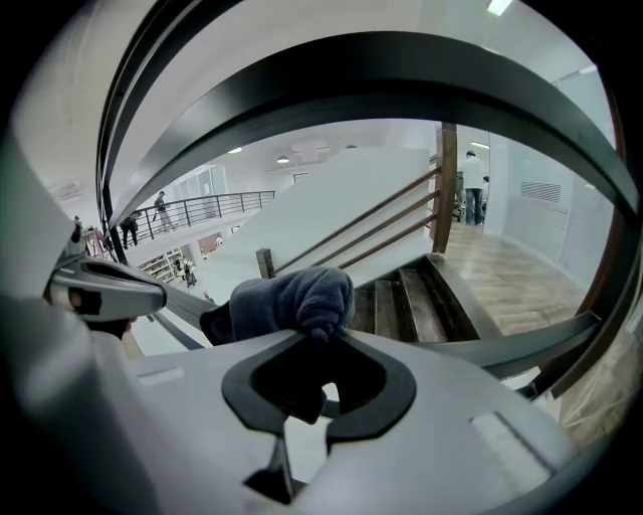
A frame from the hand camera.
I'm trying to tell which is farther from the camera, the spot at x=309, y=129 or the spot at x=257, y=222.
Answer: the spot at x=309, y=129
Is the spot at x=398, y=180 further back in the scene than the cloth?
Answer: yes
